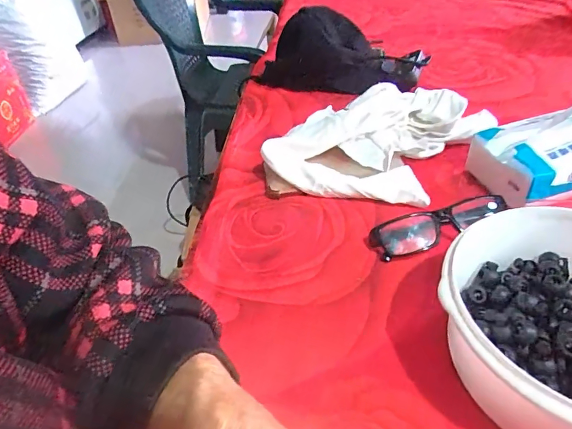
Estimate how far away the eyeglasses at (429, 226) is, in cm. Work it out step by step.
Endpoints: (369, 246), (507, 206)
Real size ≈ 13.8 cm
Apparent size = √((507 - 369)² + (246 - 206)²) = 144 px
Focal length ≈ 410 px
Depth = focal length · real size / apparent size = 410 · 13.8 / 144 = 39.3 cm
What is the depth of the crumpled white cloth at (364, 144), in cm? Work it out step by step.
Endpoints: (266, 182), (496, 120)
Real size ≈ 29.1 cm
Apparent size = √((496 - 266)² + (182 - 120)²) = 238 px
Depth = focal length · real size / apparent size = 410 · 29.1 / 238 = 50.1 cm
